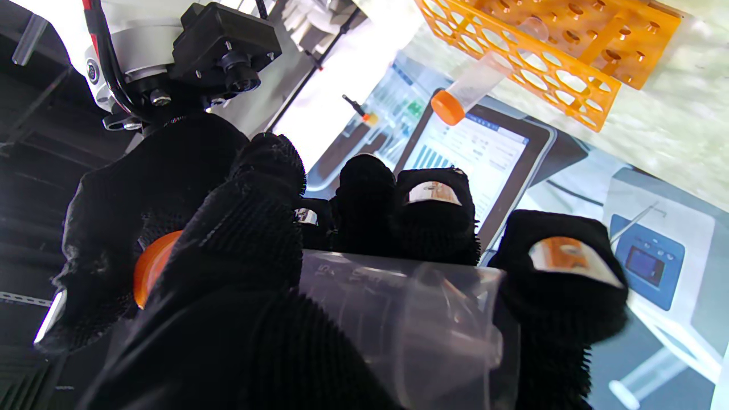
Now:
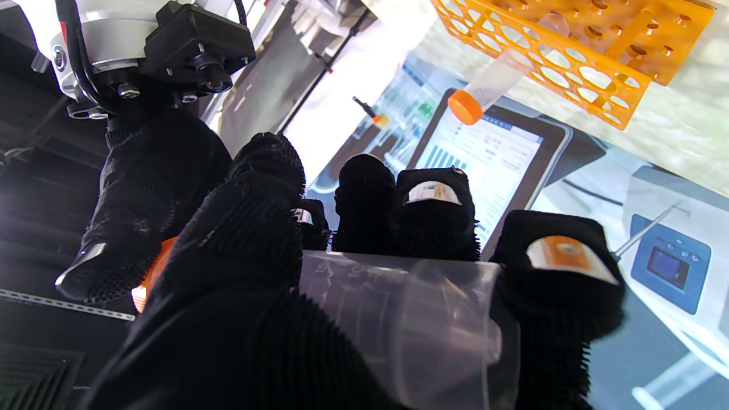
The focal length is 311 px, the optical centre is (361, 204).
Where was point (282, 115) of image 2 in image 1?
[271, 112]
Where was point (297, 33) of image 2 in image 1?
[288, 29]
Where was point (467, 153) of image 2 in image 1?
[455, 153]
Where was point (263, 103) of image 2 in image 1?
[252, 100]
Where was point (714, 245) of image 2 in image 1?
[688, 244]
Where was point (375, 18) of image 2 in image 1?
[365, 17]
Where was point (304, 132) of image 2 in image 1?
[295, 129]
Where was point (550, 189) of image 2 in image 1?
[534, 189]
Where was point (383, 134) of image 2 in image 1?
[372, 133]
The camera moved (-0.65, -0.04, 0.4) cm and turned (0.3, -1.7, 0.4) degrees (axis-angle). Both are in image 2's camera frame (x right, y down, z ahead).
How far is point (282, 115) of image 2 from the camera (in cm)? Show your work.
In image 1: (271, 112)
Lens distortion: small
Corrected for the turn = (271, 112) rotated by (-0.3, 1.7, -0.4) degrees = (280, 115)
Parallax in x = 280 − 282 = -2 px, too small to triangulate
Depth by eye ≈ 152.0 cm
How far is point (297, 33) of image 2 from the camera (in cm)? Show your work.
In image 1: (288, 29)
Lens distortion: small
Corrected for the turn = (288, 29) rotated by (-0.3, 1.7, -0.4) degrees = (297, 33)
Parallax in x = 297 − 297 = 0 px, too small to triangulate
Depth by eye ≈ 194.2 cm
